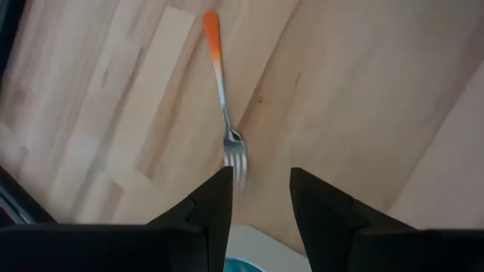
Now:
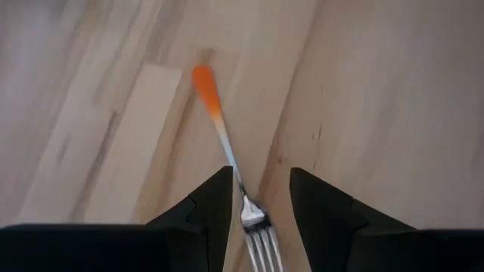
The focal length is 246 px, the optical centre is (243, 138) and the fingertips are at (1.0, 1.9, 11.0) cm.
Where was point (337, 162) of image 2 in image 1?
[308, 102]
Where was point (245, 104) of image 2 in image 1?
[240, 49]
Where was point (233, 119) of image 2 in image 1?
[228, 61]
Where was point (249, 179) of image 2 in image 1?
[233, 112]
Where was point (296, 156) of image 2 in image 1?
[274, 97]
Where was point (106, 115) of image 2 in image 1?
[136, 48]
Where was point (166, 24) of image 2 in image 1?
out of view
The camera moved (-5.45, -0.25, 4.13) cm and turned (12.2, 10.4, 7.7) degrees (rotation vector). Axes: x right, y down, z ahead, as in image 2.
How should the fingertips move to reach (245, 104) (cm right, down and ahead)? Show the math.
Match in image 1: (240, 49)
Lens distortion: small
Corrected for the turn = (240, 49) rotated by (-12.2, -10.4, -7.7) degrees = (188, 108)
Disparity in x = 188 - 245 = -57 px
Pixels from centre = 188 - 243 = -55 px
Depth = (focal length * move right - pixels from centre * move ahead) / disparity = (246 * (-5.45) - (-55) * 4.13) / (-57) = (-1340.7 - (-227.15)) / (-57) = -1113.55 / (-57) = 19.5 cm
Right of the camera = (x - centre x) * depth / focal length = (245 - 243) * 19.5 / 246 = 0.2 cm
Down from the camera = (y - centre y) * depth / focal length = (104 - 138) * 19.5 / 246 = -2.7 cm
Offset = (right, down, depth) - fingertips = (0.2, -2.7, 19.5) - (1.0, 1.9, 11.0) = (-0.8, -4.6, 8.5) cm
Between the fingers? no
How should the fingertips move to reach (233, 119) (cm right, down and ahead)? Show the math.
Match in image 1: (228, 61)
Lens distortion: small
Corrected for the turn = (228, 61) rotated by (-12.2, -10.4, -7.7) degrees = (177, 120)
Disparity in x = 177 - 233 = -56 px
Pixels from centre = 177 - 243 = -66 px
Depth = (focal length * move right - pixels from centre * move ahead) / disparity = (246 * (-5.45) - (-66) * 4.13) / (-56) = (-1340.7 - (-272.58)) / (-56) = -1068.12 / (-56) = 19.1 cm
Right of the camera = (x - centre x) * depth / focal length = (233 - 243) * 19.1 / 246 = -0.8 cm
Down from the camera = (y - centre y) * depth / focal length = (119 - 138) * 19.1 / 246 = -1.5 cm
Offset = (right, down, depth) - fingertips = (-0.8, -1.5, 19.1) - (1.0, 1.9, 11.0) = (-1.8, -3.4, 8.1) cm
Between the fingers? no
